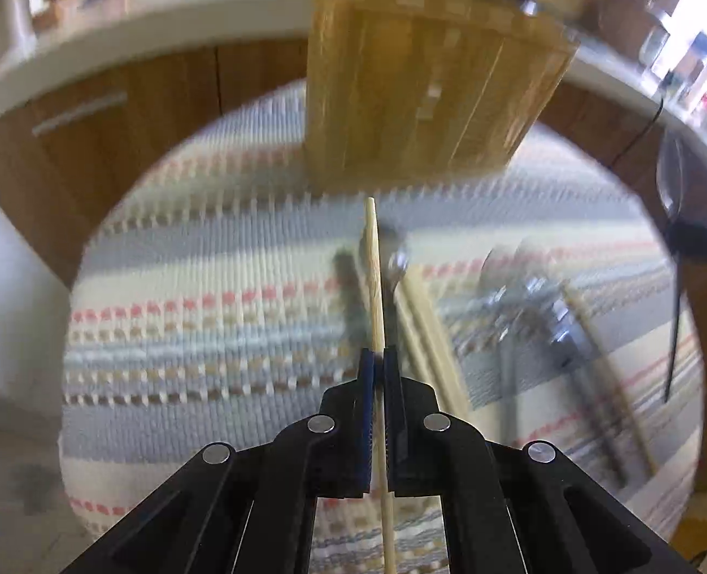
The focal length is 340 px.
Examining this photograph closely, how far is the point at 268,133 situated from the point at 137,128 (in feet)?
0.624

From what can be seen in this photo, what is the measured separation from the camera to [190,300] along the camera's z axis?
0.631 feet

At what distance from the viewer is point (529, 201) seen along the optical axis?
0.887 ft

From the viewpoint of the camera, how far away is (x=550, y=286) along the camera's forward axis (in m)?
0.231

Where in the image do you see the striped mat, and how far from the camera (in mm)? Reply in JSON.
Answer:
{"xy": [190, 307], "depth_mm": 190}

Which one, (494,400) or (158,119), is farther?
(158,119)

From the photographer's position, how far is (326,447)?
2.98 inches

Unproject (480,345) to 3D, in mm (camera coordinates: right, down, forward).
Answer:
(81, 38, 202)

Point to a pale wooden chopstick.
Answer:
[374,274]

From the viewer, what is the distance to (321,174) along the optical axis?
220 millimetres

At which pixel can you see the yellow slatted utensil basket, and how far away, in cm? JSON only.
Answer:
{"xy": [425, 95], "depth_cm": 17.3}

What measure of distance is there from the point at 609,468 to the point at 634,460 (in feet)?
0.113

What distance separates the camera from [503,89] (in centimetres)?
17.9

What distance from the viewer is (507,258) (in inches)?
9.32

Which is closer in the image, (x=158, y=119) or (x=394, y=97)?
(x=394, y=97)

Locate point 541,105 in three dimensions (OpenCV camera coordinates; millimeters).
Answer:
(147, -144, 206)

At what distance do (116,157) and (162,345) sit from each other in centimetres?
30.6

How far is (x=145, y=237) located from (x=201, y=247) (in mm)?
49

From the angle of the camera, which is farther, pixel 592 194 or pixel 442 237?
pixel 592 194

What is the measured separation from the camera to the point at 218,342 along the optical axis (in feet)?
0.603
